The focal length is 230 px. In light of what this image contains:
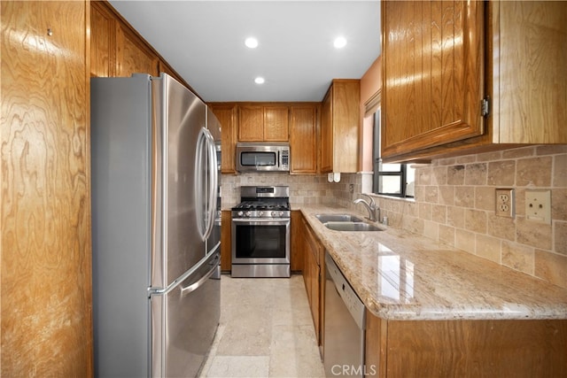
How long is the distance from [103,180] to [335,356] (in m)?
1.43

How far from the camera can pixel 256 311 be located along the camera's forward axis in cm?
222

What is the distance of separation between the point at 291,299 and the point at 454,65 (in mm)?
2371

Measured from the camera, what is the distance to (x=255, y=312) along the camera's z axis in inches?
86.2

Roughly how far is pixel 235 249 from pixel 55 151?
230 centimetres

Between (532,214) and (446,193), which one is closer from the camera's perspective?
(532,214)

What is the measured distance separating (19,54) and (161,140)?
1.62ft

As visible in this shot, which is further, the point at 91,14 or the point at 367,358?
the point at 91,14

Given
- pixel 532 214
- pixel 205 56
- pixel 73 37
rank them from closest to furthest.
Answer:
pixel 532 214 < pixel 73 37 < pixel 205 56

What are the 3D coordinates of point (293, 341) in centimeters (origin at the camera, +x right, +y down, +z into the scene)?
(8, 121, 180)

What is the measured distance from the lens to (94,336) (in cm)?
112

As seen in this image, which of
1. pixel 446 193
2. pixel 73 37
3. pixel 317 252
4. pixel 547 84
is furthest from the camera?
pixel 317 252

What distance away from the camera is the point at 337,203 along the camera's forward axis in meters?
3.39

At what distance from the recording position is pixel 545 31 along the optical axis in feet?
2.04

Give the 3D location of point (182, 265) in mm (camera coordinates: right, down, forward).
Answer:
(-555, 417, 1243)

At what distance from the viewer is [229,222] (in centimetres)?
304

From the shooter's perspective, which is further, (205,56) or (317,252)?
(205,56)

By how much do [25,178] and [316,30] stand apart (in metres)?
1.83

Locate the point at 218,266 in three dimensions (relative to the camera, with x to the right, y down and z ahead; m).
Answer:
(-0.53, 0.62, 1.83)

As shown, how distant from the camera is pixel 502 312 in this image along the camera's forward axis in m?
0.58

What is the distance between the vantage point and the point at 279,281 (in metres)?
2.87

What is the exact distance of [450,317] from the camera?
59 cm

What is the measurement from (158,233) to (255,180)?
2.50 metres
